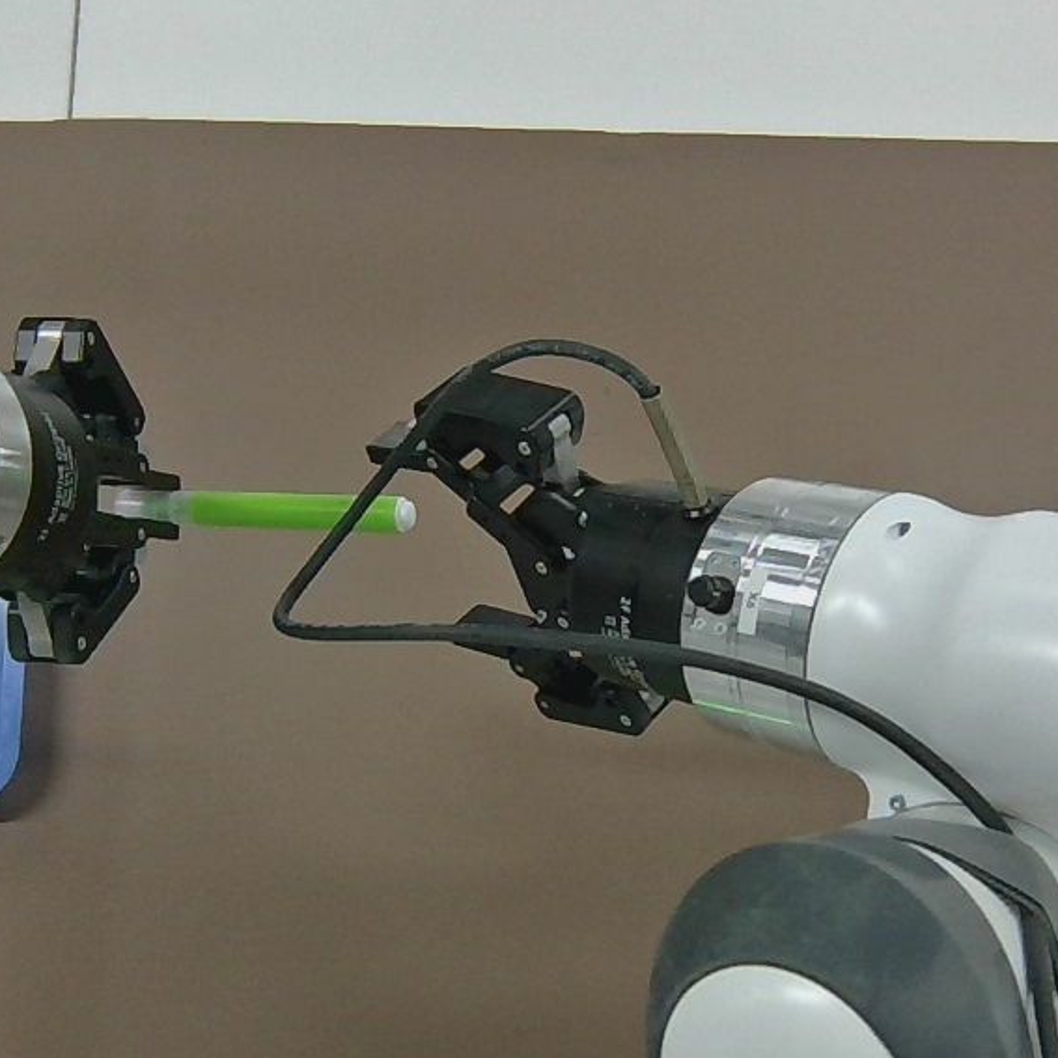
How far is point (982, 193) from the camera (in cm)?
93.4
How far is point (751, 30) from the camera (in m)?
0.945
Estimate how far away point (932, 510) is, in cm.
38.3
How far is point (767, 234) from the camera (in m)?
0.930
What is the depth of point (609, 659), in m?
0.442
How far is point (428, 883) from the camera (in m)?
0.855
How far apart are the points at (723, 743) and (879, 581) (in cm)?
51.5
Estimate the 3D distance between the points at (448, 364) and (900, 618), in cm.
61.6
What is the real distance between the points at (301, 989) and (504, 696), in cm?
23.6
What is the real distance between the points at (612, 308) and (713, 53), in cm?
20.9
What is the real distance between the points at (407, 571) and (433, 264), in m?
0.228
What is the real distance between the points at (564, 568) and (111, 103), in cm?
67.6
